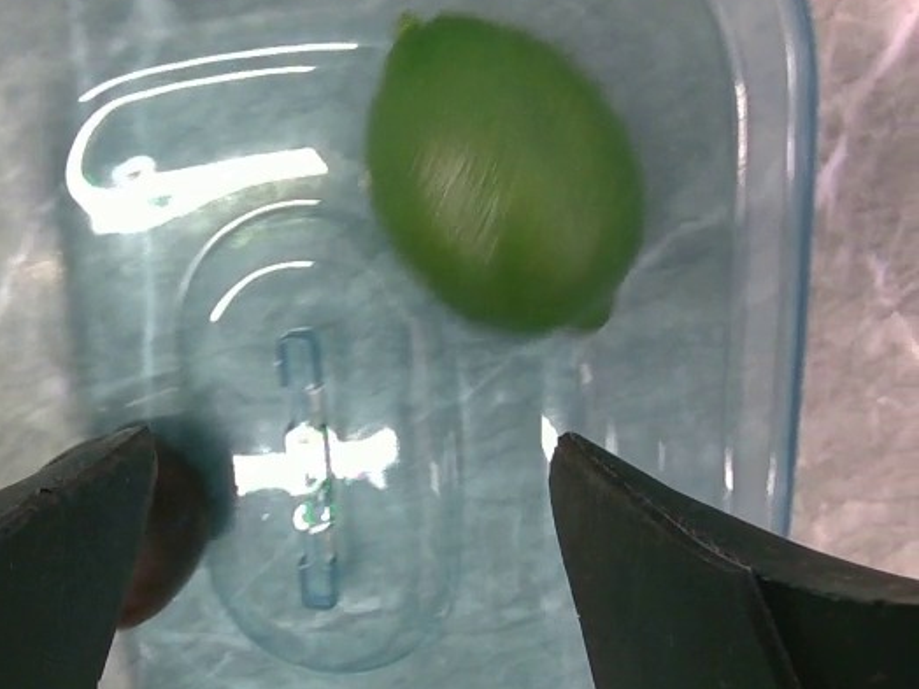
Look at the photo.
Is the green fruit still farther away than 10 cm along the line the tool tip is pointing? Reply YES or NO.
NO

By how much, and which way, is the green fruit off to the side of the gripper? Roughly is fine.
right by 4 cm

